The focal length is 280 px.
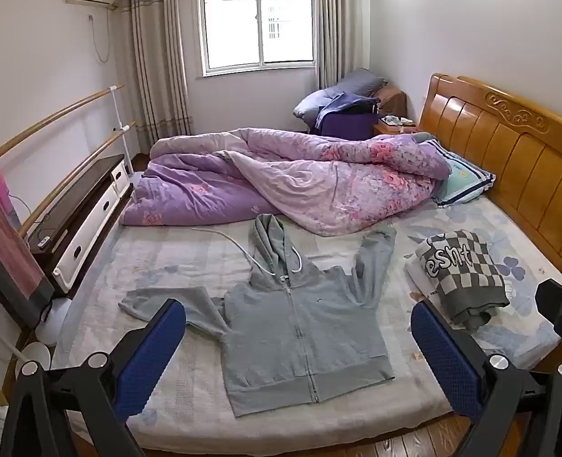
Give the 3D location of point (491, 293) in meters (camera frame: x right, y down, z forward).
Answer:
(0.678, 0.219, 0.698)

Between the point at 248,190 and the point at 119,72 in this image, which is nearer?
the point at 248,190

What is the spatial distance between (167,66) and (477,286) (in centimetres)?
363.5

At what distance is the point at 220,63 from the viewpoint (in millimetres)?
3081

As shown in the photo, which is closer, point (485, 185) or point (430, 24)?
point (485, 185)

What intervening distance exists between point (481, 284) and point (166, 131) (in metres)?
3.715

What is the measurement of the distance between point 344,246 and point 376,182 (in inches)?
13.51

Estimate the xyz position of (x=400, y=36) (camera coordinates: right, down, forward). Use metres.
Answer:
(1.158, -1.937, 2.114)

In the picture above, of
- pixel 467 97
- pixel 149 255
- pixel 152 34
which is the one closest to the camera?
pixel 149 255

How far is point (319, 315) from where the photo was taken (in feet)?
2.707

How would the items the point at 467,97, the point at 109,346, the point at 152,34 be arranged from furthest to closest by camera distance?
the point at 152,34, the point at 467,97, the point at 109,346

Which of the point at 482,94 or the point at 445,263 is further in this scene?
the point at 482,94

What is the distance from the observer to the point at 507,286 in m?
0.790

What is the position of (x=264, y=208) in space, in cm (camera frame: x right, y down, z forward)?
(-7.3, -9.0, 125.1)

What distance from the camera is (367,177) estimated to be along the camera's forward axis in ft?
3.957

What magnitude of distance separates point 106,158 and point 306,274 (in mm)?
2683

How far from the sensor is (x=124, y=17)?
228.3 centimetres

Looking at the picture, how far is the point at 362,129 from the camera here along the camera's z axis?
7.950ft

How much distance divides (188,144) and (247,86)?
1.982 m

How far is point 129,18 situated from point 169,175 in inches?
108.32

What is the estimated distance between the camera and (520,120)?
37.77 inches

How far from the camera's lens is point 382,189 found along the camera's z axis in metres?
1.158

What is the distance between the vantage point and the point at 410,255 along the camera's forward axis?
1.008 m
